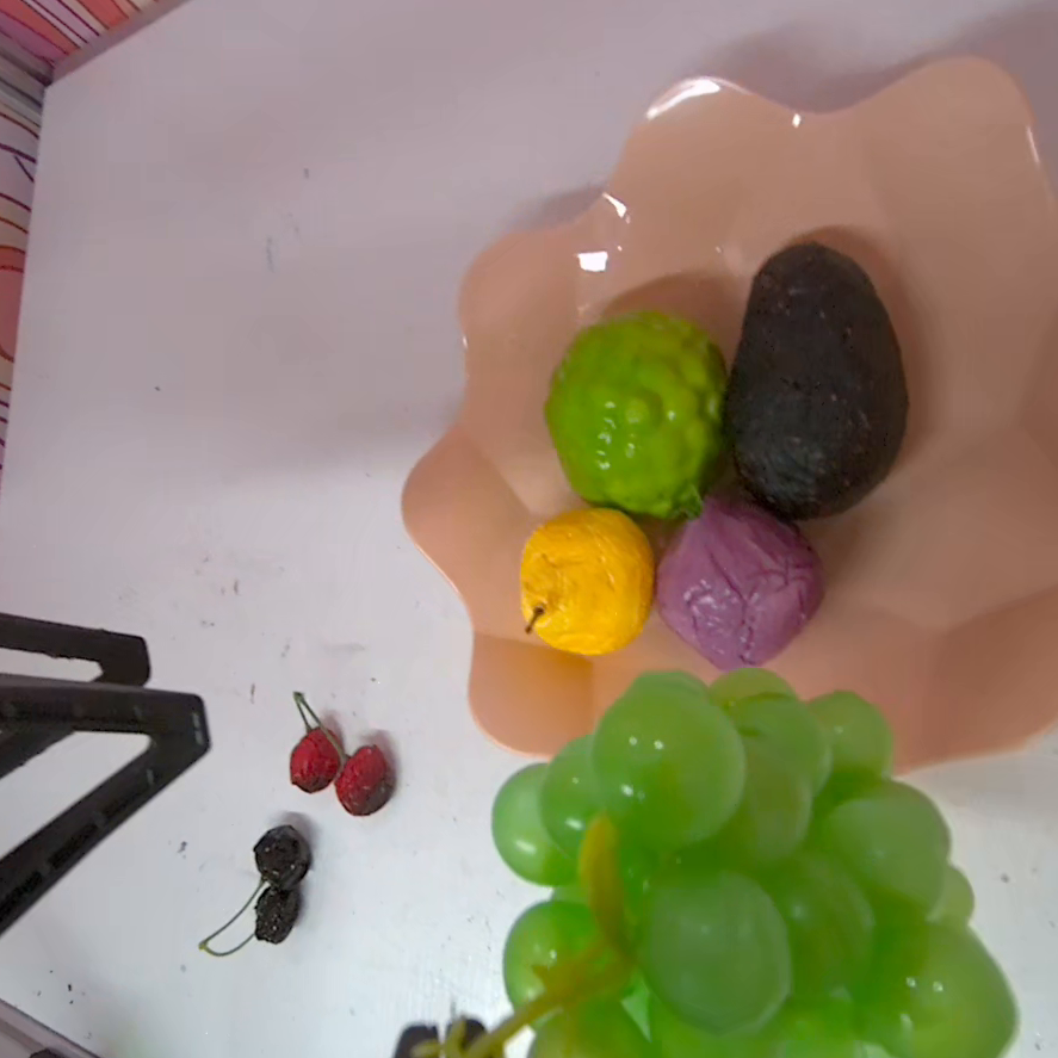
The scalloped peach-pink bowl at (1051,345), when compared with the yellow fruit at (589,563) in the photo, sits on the right.
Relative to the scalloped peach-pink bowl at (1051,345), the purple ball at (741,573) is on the left in the image.
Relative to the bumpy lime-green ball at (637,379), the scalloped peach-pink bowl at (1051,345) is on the right in the image.
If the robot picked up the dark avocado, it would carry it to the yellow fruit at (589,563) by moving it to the left in the frame.
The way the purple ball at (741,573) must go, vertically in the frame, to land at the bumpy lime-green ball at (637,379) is up.
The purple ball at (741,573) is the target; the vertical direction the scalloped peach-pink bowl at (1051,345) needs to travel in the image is down.
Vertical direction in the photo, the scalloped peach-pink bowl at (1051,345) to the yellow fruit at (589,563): down.
